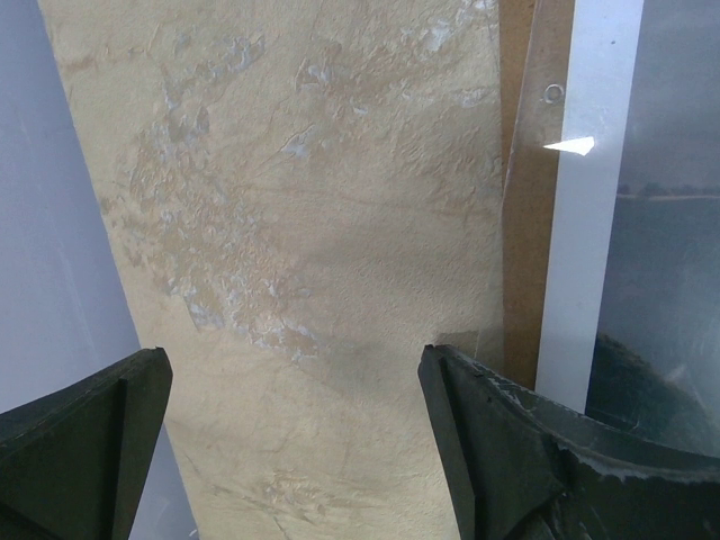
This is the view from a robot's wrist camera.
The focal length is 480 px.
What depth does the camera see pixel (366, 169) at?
About 14.7 cm
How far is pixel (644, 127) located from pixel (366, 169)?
About 7.1 cm
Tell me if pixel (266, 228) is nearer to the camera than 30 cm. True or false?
True
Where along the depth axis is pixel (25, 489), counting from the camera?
About 7.1 cm
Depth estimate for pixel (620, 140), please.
About 11.0 cm
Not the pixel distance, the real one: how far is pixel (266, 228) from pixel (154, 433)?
About 7.9 cm
